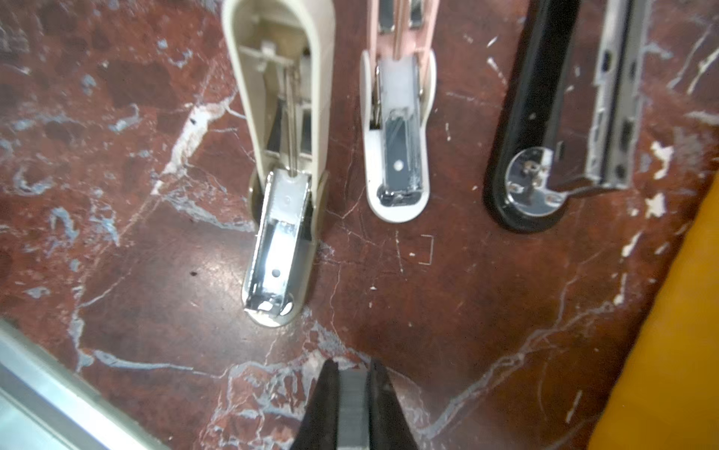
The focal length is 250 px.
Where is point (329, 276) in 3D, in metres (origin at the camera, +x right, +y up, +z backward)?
(-0.010, -0.021, -0.118)

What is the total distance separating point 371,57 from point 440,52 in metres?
0.050

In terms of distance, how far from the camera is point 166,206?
11.7 cm

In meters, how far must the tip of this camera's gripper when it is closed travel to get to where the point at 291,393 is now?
0.039

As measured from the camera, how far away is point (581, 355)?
4.67 inches

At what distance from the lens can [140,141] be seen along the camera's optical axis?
0.388 ft

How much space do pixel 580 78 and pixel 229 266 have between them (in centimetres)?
15.9

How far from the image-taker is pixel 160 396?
114 millimetres

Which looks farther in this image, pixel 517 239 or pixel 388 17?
pixel 517 239

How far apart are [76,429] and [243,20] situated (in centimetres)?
17.2

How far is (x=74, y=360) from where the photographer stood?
4.49 inches

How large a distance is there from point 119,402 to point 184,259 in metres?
0.066

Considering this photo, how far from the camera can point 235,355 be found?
11.5 cm

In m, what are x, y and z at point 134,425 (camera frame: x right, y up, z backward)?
(-0.097, -0.083, -0.114)

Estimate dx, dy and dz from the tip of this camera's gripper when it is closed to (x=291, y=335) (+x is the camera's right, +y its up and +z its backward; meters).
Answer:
(-0.026, 0.004, -0.022)

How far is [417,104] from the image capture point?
10.0cm

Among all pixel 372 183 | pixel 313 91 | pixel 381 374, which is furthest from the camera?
pixel 372 183

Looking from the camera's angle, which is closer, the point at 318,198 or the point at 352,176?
the point at 318,198

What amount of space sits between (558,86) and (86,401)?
0.248 meters

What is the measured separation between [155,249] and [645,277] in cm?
23.0

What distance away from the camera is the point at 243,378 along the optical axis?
0.115 metres

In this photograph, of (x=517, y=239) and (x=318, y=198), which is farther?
(x=517, y=239)

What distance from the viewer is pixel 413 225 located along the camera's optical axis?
0.119m

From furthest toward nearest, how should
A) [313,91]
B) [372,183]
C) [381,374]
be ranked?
[372,183] → [381,374] → [313,91]

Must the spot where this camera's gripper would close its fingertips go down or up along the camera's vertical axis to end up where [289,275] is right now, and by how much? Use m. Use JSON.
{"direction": "up", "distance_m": 0.032}

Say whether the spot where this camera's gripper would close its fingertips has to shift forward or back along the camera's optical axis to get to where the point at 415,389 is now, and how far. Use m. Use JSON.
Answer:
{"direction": "forward", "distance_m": 0.022}

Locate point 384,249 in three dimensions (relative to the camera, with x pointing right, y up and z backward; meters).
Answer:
(0.016, -0.010, -0.119)
